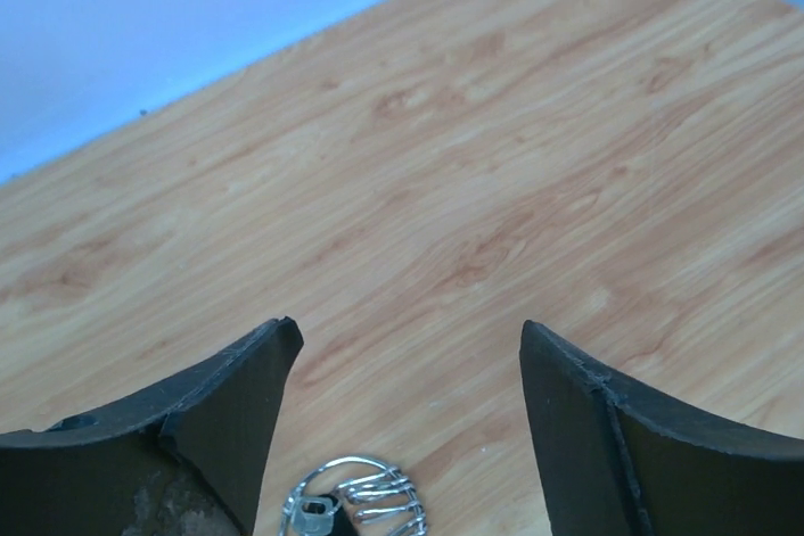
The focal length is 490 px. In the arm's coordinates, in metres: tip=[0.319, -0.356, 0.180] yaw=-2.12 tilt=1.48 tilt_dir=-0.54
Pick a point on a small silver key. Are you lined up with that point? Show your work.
Small silver key: at (312, 516)
Spot straight below the gripper: (447, 460)
Error right in the picture ≈ -0.077 m
Error up in the picture ≈ -0.029 m
Picture right, in the arm's axes = (cos(yaw), sin(yaw)) = (cos(-2.12), sin(-2.12)) = (-0.522, -0.853)
Picture up, in the arm's axes = (-sin(yaw), cos(yaw)) = (0.853, -0.522)
Move = error right × picture right + error up × picture up = -0.077 × (-0.522, -0.853) + (-0.029) × (0.853, -0.522) = (0.015, 0.081) m
Target = tip + move = (0.319, -0.356) + (0.015, 0.081) = (0.334, -0.275) m
Distance to move = √(0.015² + 0.081²) = 0.082 m
Lined up (within 0.02 m)? 0.082 ≥ 0.02, so no
